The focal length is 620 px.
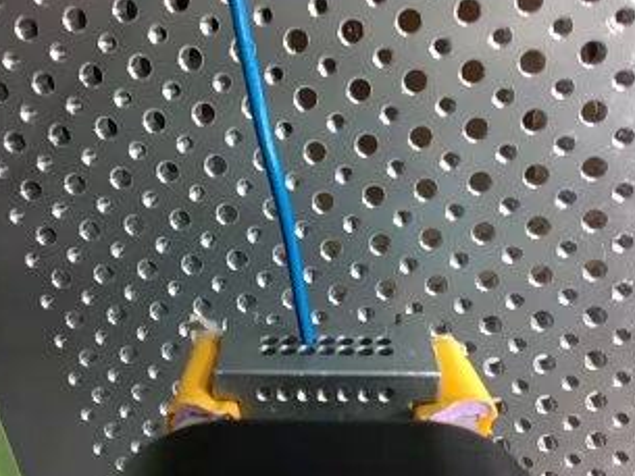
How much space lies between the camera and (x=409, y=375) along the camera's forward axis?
11.0cm

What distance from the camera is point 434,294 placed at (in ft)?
0.837

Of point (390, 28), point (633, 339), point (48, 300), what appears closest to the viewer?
point (390, 28)

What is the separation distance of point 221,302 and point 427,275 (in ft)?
0.290

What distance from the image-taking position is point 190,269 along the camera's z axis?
0.268m

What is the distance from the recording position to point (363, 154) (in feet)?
0.787

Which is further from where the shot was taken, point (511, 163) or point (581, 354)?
point (581, 354)

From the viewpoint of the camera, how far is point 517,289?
250 mm

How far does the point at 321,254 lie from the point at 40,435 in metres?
0.174

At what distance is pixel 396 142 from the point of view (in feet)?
0.773

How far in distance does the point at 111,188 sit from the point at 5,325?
90mm

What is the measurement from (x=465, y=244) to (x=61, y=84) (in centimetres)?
16.8

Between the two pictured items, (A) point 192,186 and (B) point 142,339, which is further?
(B) point 142,339

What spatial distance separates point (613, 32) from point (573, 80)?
19mm

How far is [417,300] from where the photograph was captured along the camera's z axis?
257 mm

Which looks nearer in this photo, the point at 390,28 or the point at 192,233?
the point at 390,28

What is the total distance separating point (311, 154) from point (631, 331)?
0.146 m

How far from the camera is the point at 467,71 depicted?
0.226 meters

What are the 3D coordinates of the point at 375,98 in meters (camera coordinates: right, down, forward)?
(0.021, -0.051, 0.231)

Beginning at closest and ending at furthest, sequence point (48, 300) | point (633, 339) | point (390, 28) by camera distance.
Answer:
point (390, 28) < point (633, 339) < point (48, 300)

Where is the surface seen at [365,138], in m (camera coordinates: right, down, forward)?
(0.018, -0.038, 0.241)

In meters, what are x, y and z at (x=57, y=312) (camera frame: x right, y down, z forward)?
(-0.117, 0.034, 0.281)

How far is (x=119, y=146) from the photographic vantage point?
0.250 m
